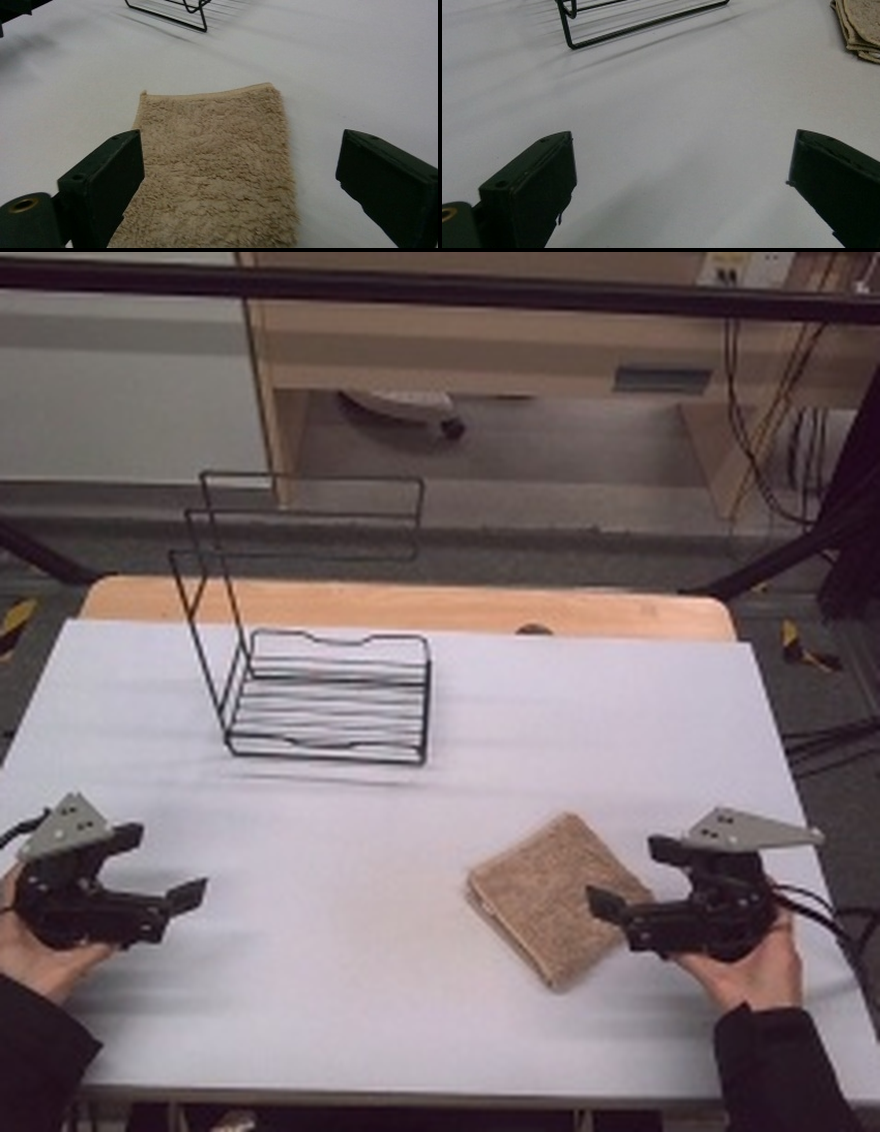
Query: Looking at this photo, what's the depth of pixel <743, 206> (inches)? Use a full sentence.
Result: The camera sees pixel <743, 206> at a depth of 5.6 inches.
Query: Find the depth of the towel @ <870, 25>. Answer in inches. Use a full sentence.
Result: The distance from the camera to the towel @ <870, 25> is 10.6 inches.
Query: So how far away from us is pixel <677, 121> in this picture (inches)? Use a full sentence.
Result: Seen from the camera, pixel <677, 121> lies at a depth of 6.9 inches.
Query: Find the depth of pixel <560, 127>. Answer in inches. Use a full sentence.
Result: The camera depth at pixel <560, 127> is 6.3 inches.
Query: is pixel <848, 224> nearer to camera compared to pixel <714, 90>
(yes/no)
Result: yes
Query: Estimate the distance from the camera to pixel <769, 164>. Answer in inches. Use a full sentence.
Result: Pixel <769, 164> sits 6.4 inches from the camera.
Query: distance from pixel <848, 224> to the towel @ <870, 25> (inches)? Use a full sentence.
Result: The distance separating pixel <848, 224> and the towel @ <870, 25> is roughly 11.7 inches.
Query: Please determine how far apart pixel <714, 90> and pixel <443, 183> are. Answer in inches. Use a full sentence.
Result: Going straight from pixel <714, 90> to pixel <443, 183> covers 7.3 inches.
